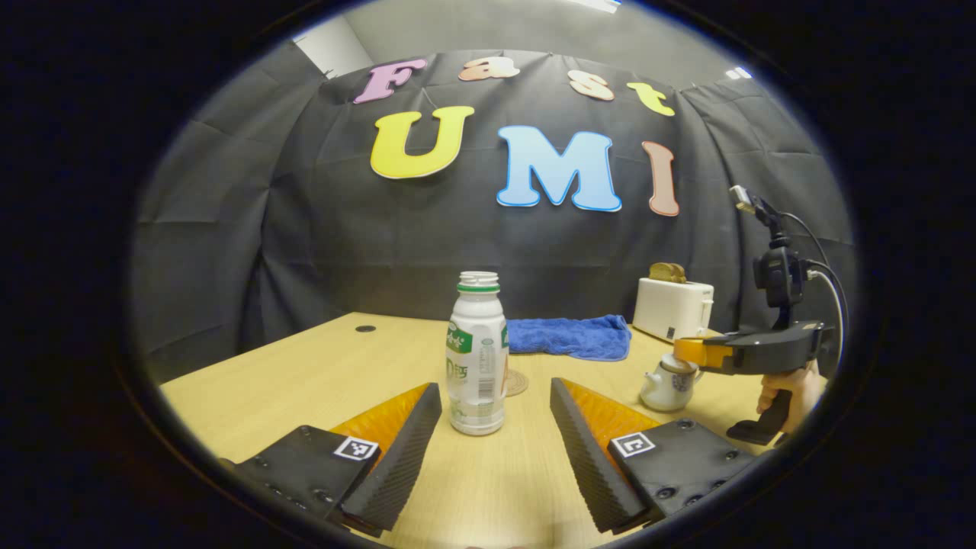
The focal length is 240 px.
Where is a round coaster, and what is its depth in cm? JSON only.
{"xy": [516, 382], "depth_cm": 36.1}
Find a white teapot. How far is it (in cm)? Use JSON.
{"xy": [669, 383], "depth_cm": 22.1}
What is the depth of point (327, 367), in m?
0.350
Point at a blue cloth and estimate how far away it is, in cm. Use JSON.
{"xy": [595, 338], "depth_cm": 51.2}
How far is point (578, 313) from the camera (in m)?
0.680
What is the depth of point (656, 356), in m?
0.423
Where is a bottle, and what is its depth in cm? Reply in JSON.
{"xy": [476, 325], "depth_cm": 21.4}
